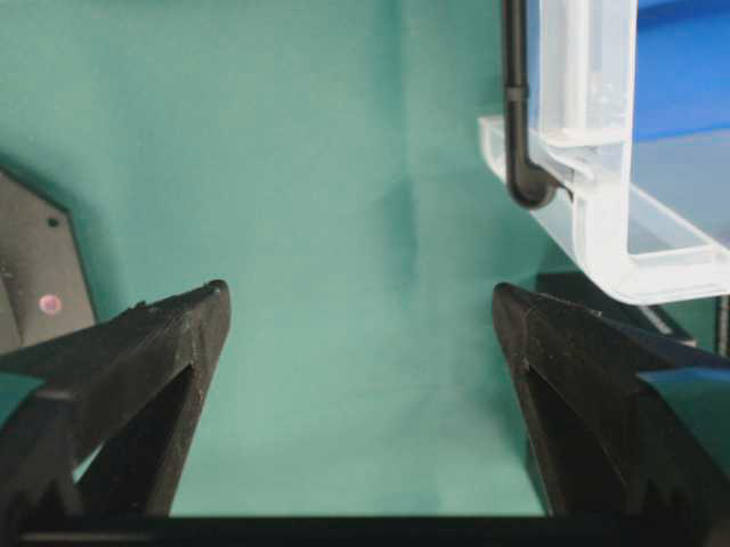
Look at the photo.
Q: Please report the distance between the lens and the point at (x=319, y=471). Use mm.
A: About 461mm.
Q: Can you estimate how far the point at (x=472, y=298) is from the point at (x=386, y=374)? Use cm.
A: They're about 7.0cm apart.
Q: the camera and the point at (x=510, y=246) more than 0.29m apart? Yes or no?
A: Yes.
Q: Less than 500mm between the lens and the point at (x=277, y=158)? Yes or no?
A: Yes.
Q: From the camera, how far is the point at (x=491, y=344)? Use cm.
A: It's about 43.8cm away.
